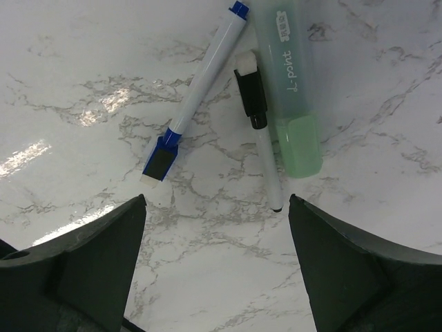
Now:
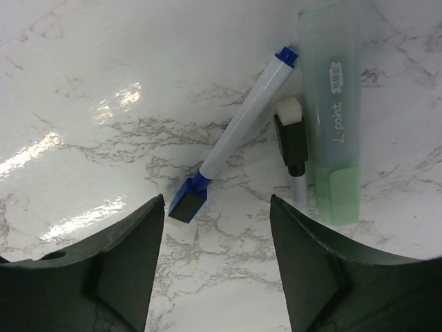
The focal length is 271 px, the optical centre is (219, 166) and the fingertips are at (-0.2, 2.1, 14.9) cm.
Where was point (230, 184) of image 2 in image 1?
[200, 142]
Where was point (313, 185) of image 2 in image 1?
[277, 141]
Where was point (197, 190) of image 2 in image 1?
[167, 146]
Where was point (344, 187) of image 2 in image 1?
[303, 136]
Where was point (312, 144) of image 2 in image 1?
[270, 96]
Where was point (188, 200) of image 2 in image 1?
[159, 156]
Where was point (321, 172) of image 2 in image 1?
[280, 123]
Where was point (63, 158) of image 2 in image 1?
[40, 119]
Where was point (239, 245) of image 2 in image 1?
[215, 207]
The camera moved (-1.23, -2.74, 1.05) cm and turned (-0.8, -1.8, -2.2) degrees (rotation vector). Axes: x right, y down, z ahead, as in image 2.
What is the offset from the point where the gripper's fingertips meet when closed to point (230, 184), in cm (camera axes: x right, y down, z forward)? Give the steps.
Match in image 1: (200, 142)
Lens distortion: small
Corrected for the turn = (200, 142) rotated by (0.8, 1.8, 2.2) degrees = (210, 138)
Shift in y = 138 - 184 = -46 px
Pixels from centre = 138 - 166 = -28 px
Depth = (focal length × move down - pixels from centre × move ahead) / shift = (271 × (-2.74) - (-28) × 1.05) / (-46) = (-742.54 - (-29.4)) / (-46) = -713.14 / (-46) = 15.5 cm
Right of the camera = (x - centre x) × depth / focal length = (230 - 219) × 15.5 / 271 = 0.6 cm
Down from the camera = (y - centre y) × depth / focal length = (184 - 166) × 15.5 / 271 = 1.0 cm
From the fingertips = (right, down, depth) - fingertips = (0.6, 1.0, 15.5) - (-0.2, 2.1, 14.9) = (0.8, -1.1, 0.6) cm
Between the fingers? maybe
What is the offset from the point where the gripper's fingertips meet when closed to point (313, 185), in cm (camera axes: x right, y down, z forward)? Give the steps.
Match in image 1: (277, 141)
Lens distortion: small
Corrected for the turn = (277, 141) rotated by (0.8, 1.8, 2.2) degrees = (287, 139)
Shift in y = 139 - 185 = -46 px
Pixels from centre = 139 - 166 = -27 px
Depth = (focal length × move down - pixels from centre × move ahead) / shift = (271 × (-2.74) - (-27) × 1.05) / (-46) = (-742.54 - (-28.35)) / (-46) = -714.19 / (-46) = 15.5 cm
Right of the camera = (x - centre x) × depth / focal length = (313 - 219) × 15.5 / 271 = 5.4 cm
Down from the camera = (y - centre y) × depth / focal length = (185 - 166) × 15.5 / 271 = 1.1 cm
From the fingertips = (right, down, depth) - fingertips = (5.4, 1.1, 15.5) - (-0.2, 2.1, 14.9) = (5.6, -1.0, 0.6) cm
Between the fingers? no
